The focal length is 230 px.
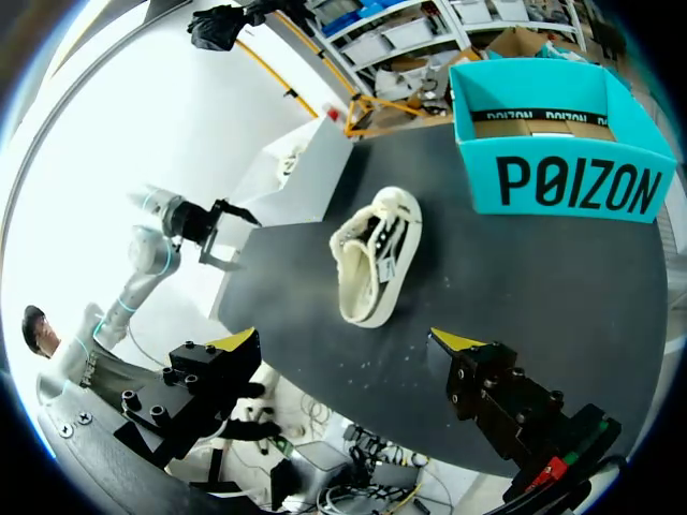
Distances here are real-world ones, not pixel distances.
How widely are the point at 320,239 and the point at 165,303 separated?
1.416 m

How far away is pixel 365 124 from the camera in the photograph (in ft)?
6.697

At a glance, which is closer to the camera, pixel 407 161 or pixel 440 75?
pixel 407 161

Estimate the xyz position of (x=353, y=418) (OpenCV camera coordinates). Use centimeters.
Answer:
(1.5, 27.0, 30.2)

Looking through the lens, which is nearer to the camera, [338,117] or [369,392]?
[369,392]

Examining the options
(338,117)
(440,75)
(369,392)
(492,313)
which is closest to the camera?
(492,313)

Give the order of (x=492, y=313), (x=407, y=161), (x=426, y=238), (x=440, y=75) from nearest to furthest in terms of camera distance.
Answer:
1. (x=492, y=313)
2. (x=426, y=238)
3. (x=407, y=161)
4. (x=440, y=75)

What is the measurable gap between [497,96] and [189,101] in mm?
1882

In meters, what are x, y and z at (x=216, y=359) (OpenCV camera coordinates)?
(-0.047, 0.039, 0.067)

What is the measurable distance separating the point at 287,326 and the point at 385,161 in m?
0.466

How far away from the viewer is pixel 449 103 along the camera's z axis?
123.9cm

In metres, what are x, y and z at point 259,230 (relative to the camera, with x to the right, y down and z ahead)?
(-0.311, -0.088, 0.785)

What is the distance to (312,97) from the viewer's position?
1.965 metres

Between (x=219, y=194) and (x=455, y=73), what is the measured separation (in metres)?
1.642

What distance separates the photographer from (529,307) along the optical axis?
0.227 meters

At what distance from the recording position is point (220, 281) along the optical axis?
1156 millimetres

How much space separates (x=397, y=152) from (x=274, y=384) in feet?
5.442

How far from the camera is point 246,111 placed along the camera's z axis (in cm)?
150.4

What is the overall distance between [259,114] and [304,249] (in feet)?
5.599

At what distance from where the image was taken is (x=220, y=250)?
1336 mm

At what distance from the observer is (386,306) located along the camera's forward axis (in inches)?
13.62

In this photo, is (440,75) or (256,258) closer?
(256,258)

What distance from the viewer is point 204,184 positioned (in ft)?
4.494
